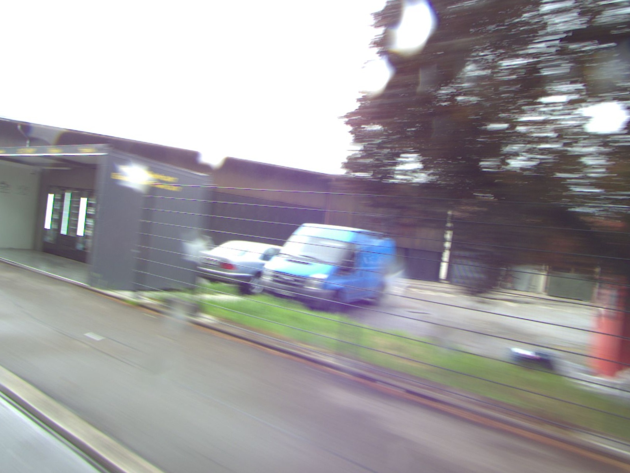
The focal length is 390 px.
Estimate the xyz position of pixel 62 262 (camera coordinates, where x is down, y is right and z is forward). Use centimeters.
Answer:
(63, -634, 982)

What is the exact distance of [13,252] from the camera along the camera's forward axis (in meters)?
11.0

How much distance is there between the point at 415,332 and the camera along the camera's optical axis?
9.16 meters

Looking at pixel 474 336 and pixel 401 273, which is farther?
pixel 401 273

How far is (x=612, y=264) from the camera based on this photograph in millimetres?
5145

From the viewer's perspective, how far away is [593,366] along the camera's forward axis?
8094mm

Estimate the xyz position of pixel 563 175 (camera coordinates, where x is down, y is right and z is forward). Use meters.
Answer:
(-0.77, 3.26, 5.09)

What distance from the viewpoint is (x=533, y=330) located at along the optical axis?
1197 centimetres

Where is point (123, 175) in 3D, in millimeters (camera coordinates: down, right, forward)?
(-1107, -3593, 7383)

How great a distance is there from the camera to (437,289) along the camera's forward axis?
2425 centimetres

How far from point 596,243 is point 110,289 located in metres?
7.99

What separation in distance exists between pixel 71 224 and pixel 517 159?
12881mm

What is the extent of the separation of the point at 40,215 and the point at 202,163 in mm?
13602

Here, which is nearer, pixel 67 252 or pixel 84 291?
pixel 84 291

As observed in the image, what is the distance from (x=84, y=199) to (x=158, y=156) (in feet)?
47.8

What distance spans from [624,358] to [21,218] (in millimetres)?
14463

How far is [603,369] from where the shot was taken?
668 centimetres

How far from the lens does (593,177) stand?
4954 millimetres

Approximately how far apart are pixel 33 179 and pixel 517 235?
1271 centimetres

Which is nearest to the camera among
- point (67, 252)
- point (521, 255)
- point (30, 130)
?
point (521, 255)

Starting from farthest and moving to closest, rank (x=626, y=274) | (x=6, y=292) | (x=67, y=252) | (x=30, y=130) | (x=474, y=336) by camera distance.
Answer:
(x=30, y=130), (x=67, y=252), (x=474, y=336), (x=6, y=292), (x=626, y=274)

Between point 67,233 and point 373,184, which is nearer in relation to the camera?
point 373,184

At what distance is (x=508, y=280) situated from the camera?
415 centimetres
